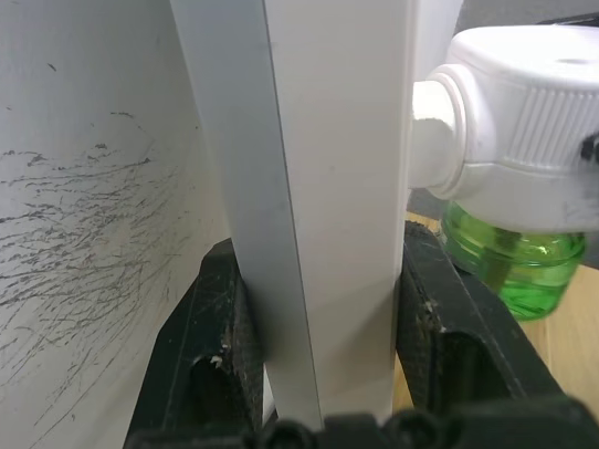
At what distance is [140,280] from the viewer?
124mm

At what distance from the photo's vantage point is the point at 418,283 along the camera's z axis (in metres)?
0.071

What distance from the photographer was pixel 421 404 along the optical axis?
0.073m

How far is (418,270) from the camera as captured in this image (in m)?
0.074

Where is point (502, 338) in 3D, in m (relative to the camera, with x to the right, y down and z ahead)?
(0.029, 0.016, 0.062)

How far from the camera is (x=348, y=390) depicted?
0.091 metres

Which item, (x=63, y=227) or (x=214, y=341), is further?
(x=63, y=227)

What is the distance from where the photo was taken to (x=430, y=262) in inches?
2.98

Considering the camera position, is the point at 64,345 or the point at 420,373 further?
the point at 64,345

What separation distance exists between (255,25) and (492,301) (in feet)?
0.173

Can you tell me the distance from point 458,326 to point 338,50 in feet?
0.136

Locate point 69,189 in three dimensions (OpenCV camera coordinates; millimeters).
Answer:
(-50, -7, 91)

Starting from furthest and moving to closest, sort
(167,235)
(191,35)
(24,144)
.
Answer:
(167,235) → (24,144) → (191,35)

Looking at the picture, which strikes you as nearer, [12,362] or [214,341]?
[214,341]

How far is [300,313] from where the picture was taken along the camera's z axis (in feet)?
0.247

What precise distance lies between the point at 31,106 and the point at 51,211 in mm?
23

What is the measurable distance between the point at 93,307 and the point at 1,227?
38mm

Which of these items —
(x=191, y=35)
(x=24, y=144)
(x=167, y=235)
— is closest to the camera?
(x=191, y=35)

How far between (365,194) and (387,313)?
2.6cm

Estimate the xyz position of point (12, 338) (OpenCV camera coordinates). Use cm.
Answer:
(-6.3, 2.5, 9.3)

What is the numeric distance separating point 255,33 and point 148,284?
0.093 meters

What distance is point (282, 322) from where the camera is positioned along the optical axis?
0.079 metres

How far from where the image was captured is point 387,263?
0.235 ft
